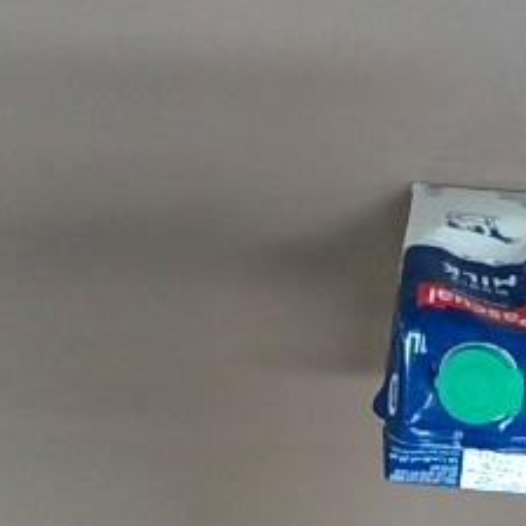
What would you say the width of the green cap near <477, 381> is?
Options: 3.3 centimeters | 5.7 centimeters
3.3 centimeters

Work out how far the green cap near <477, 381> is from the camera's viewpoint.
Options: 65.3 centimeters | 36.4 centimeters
36.4 centimeters

